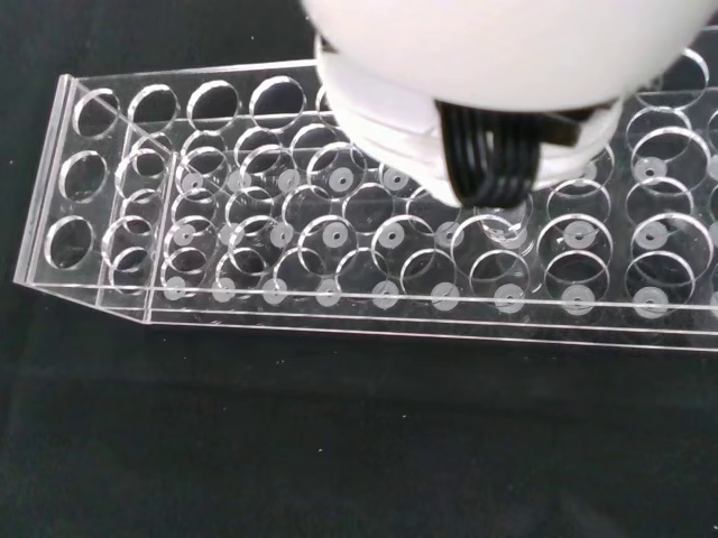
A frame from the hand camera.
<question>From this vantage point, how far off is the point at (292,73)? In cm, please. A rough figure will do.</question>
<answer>Relative to the camera, the point at (292,73) sits at a depth of 24 centimeters.</answer>
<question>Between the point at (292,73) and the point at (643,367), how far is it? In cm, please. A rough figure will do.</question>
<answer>The straight-line distance between the point at (643,367) and the point at (292,73) is 16 centimeters.</answer>
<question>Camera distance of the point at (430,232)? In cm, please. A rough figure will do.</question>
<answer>From the look of it, the point at (430,232) is 26 centimeters from the camera.</answer>
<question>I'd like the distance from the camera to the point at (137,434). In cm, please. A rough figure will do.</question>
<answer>The point at (137,434) has a depth from the camera of 28 centimeters.</answer>
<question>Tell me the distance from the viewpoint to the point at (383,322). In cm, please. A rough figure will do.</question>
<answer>Along the camera's viewing axis, the point at (383,322) is 26 centimeters out.</answer>
